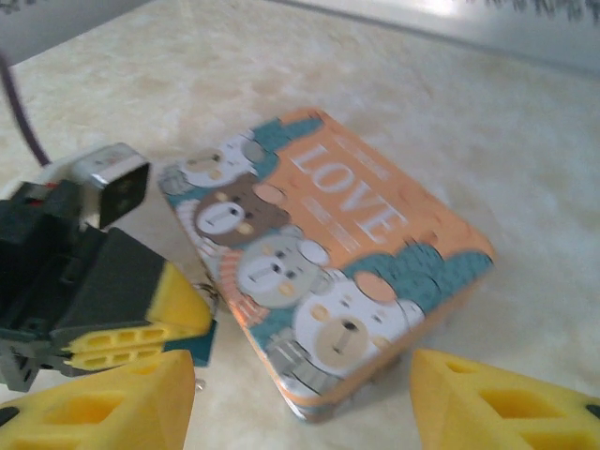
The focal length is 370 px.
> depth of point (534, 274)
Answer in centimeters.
Roughly 25.8 cm.
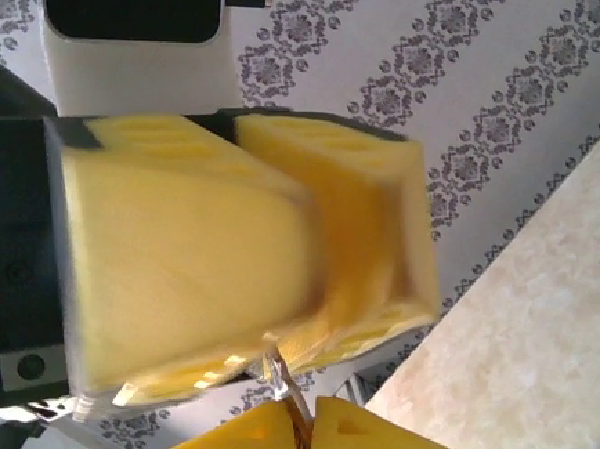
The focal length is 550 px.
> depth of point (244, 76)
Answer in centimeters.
Roughly 63.0 cm.
